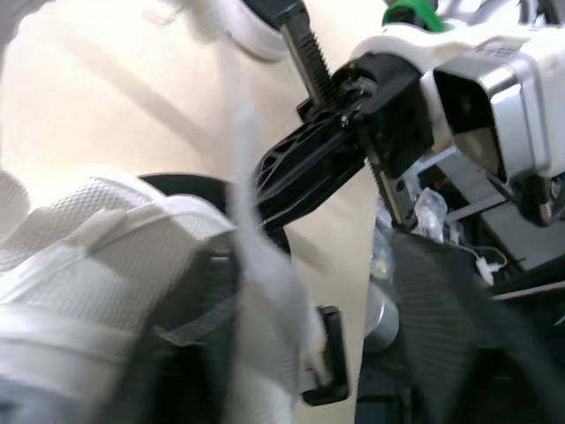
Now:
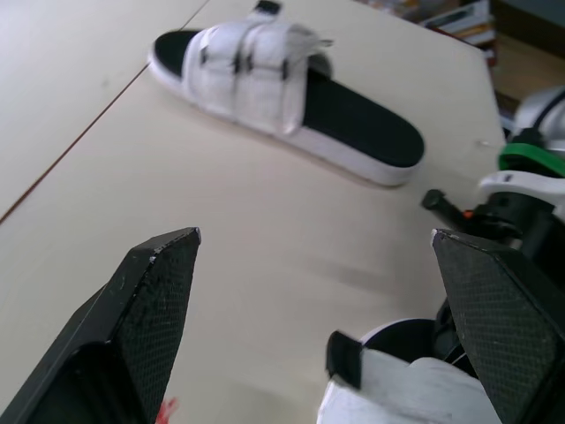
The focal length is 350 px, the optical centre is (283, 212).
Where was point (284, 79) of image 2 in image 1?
out of view
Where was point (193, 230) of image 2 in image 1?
on the gripper
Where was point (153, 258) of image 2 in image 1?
on the gripper
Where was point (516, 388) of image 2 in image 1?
on the gripper
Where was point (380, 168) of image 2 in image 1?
[246, 18]
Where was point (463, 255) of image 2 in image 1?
on the gripper
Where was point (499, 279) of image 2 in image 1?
on the gripper
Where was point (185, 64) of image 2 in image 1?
out of view
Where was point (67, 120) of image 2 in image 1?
out of view
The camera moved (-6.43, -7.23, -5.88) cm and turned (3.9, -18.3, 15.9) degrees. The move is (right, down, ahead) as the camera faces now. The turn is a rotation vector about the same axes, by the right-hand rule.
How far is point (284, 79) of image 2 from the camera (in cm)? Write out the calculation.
Same point in image 1: out of view, so can't triangulate
Depth ≈ 26.2 cm
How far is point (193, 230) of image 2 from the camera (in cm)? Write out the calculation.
Same point in image 1: it moves with the camera, so can't triangulate
Depth ≈ 9.8 cm
